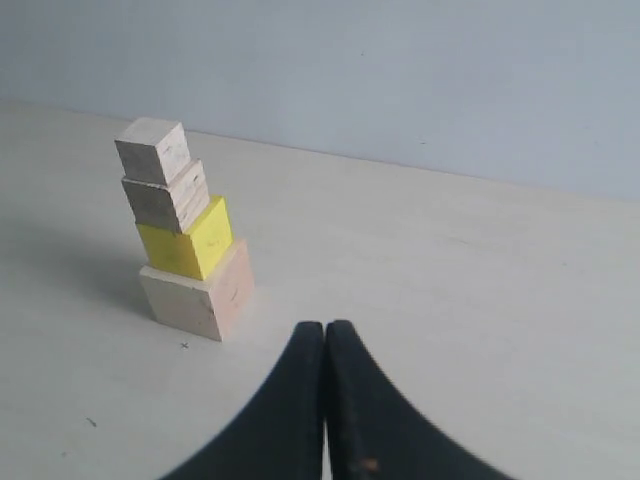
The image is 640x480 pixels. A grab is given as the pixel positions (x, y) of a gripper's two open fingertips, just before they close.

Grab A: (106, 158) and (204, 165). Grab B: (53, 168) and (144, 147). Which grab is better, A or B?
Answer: A

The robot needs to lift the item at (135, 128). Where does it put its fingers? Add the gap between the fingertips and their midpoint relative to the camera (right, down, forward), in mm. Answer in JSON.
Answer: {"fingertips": [[110, 168], [199, 146]], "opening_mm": 75, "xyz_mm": [-138, -55, 422]}

